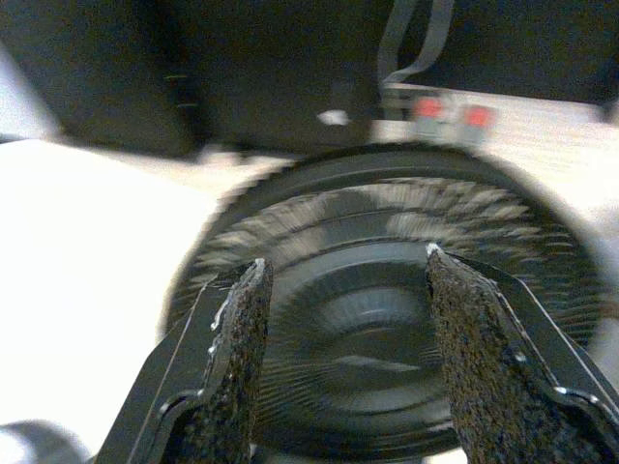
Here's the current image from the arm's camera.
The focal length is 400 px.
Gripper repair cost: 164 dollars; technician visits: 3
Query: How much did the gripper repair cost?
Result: The gripper repair cost 164 dollars.
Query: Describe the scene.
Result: Two dark gripper fingers reach in from the bottom, in front of a large, round, black, dish-like object that is out of focus. A bright white area lies to the left, and blurry black shapes and two small red spots are in the background.
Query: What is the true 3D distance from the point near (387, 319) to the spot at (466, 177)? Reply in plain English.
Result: roughly 10.2 centimetres
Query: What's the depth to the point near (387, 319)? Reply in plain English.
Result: 25.5 centimetres.
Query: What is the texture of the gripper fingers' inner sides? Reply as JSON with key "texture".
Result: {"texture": "rough and speckled"}
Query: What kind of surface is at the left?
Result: A plain, bright white surface
